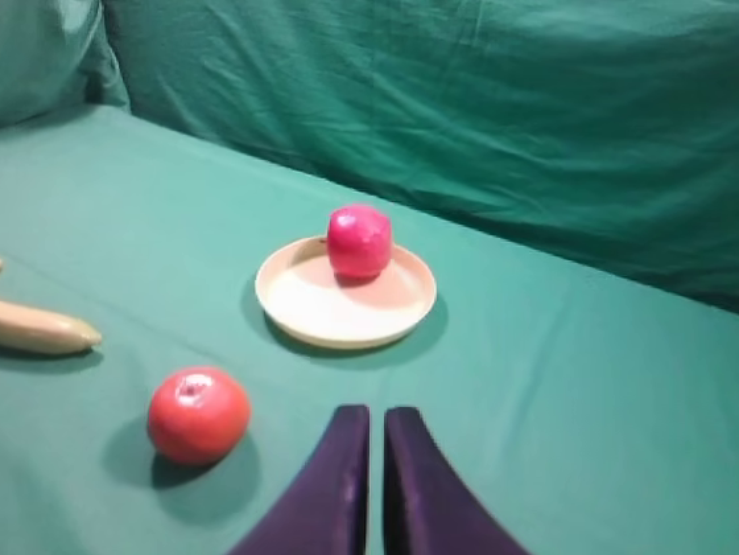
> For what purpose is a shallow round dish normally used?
Holding or serving food
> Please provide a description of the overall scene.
A green surface stands before a draped green backdrop. A pale, shallow dish holding a bright pink, rounded object rests on the surface, with a red, tomato-like object nearer the camera and a beige, elongated object partly visible at the left edge. Two dark gripper fingers extend into view from the bottom.
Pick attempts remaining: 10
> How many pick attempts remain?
There are 10 pick attempts remaining.
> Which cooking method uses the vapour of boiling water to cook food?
Steaming
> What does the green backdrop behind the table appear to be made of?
Draped fabric
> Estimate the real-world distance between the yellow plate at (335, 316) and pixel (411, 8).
364 millimetres
